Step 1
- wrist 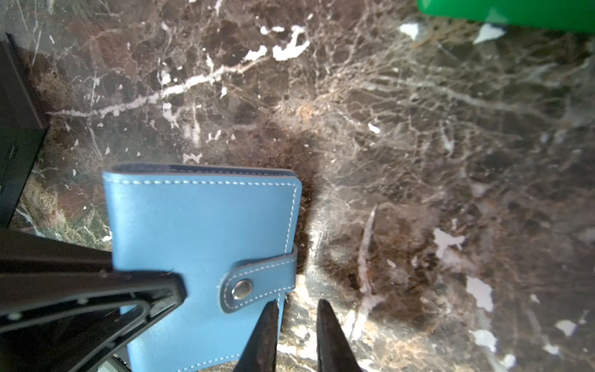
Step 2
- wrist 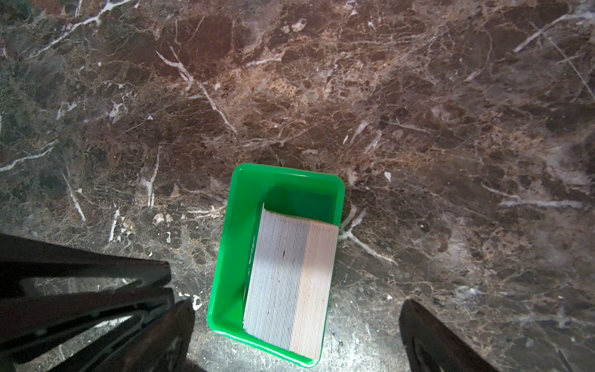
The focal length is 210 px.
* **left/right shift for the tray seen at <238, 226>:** 1.9 in to the left
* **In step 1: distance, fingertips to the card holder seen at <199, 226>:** 2.2 in
